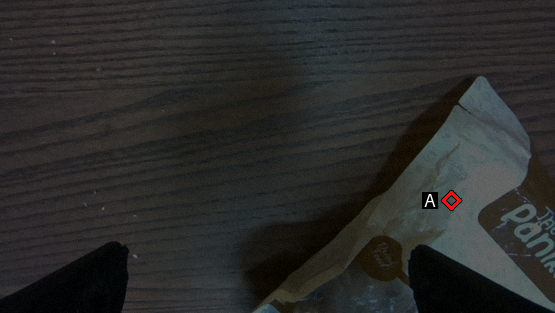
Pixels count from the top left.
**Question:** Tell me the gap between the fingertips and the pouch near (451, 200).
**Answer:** About 9.5 cm

